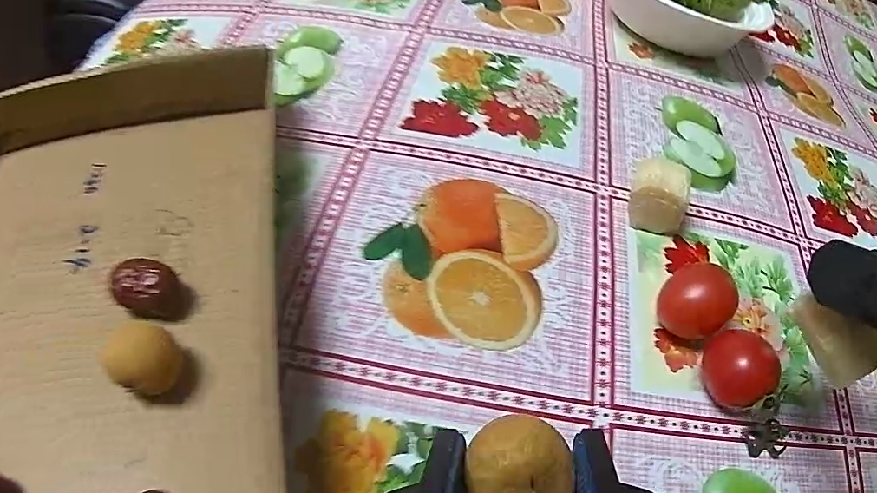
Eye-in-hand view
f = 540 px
is one of the tomatoes thinner than 8 cm across
Answer yes or no.
Answer:
Yes.
The tray and the longan: which one is nearer to the camera?
Answer:
The longan.
